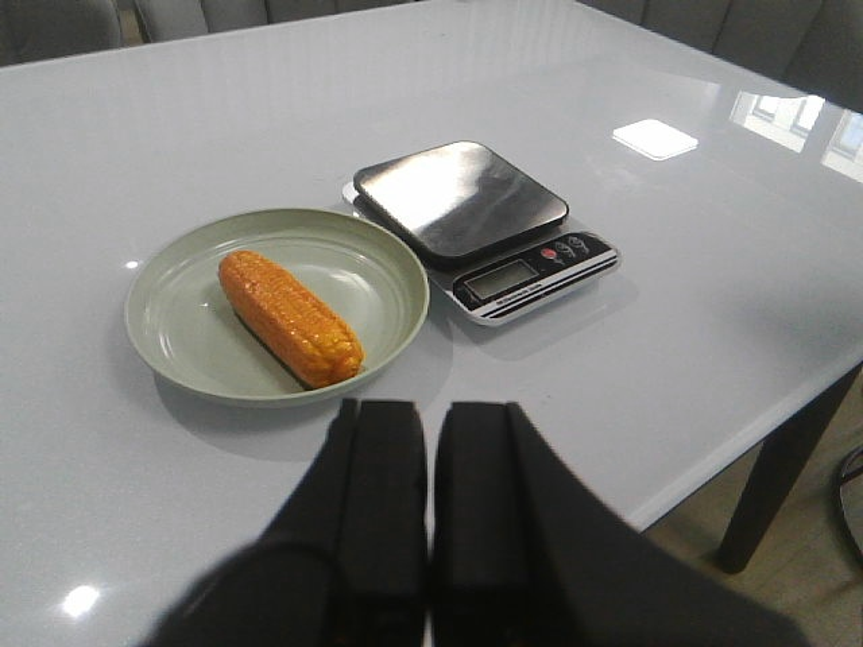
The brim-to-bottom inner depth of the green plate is 0.023m.
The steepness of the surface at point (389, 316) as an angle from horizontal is 19 deg.
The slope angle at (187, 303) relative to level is 14 deg.
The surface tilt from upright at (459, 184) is 89 deg.
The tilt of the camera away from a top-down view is 47 deg.
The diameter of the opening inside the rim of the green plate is 0.188m.
